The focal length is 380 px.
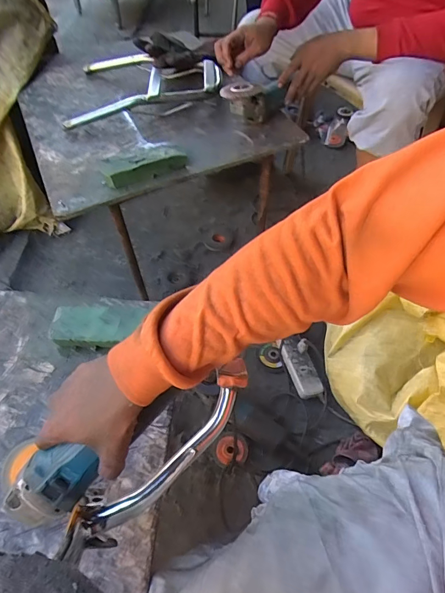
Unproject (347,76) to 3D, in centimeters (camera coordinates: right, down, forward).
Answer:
(35.7, -62.8, 109.8)

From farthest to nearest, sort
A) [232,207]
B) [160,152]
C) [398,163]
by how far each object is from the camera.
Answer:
[232,207]
[160,152]
[398,163]

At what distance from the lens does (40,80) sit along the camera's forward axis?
1.04 meters

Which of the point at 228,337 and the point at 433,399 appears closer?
the point at 228,337

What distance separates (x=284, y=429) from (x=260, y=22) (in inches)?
34.62

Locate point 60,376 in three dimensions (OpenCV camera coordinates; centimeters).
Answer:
(-25.1, 12.4, 59.4)

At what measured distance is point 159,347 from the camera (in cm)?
32.0

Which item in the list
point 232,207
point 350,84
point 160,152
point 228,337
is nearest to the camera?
point 228,337

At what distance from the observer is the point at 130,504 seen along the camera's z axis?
0.42 metres

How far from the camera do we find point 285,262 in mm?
324

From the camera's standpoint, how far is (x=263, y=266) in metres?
0.33

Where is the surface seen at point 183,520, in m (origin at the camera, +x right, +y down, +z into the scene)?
(-0.081, 0.468, 0.804)

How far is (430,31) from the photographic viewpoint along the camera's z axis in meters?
0.81

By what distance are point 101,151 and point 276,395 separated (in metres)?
0.71

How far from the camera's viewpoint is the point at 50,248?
1.23 meters

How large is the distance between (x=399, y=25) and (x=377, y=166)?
2.399ft

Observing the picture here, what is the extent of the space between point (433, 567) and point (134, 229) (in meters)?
1.15

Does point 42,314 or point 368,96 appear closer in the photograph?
point 42,314

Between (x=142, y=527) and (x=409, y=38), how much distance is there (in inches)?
40.89

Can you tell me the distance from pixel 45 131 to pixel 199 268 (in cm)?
54.3

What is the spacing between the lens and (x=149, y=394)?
333 millimetres

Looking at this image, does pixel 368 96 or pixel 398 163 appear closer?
pixel 398 163

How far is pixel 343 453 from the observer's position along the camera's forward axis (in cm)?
84.2
